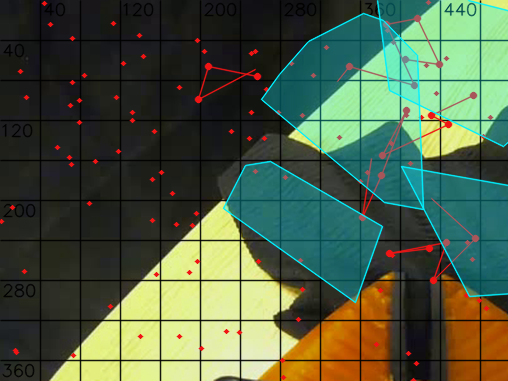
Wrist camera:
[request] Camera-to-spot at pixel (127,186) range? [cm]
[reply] 41.3
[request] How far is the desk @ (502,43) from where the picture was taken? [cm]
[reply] 22.0
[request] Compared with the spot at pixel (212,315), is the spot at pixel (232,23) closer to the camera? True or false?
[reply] False.
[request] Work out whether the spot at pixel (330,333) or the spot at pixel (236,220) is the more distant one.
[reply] spot at pixel (236,220)
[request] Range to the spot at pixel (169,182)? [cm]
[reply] 45.4
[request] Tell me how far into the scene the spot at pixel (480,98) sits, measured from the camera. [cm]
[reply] 19.2
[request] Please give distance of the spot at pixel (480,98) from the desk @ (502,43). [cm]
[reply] 7.6
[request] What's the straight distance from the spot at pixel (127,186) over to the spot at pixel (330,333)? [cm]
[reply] 34.7
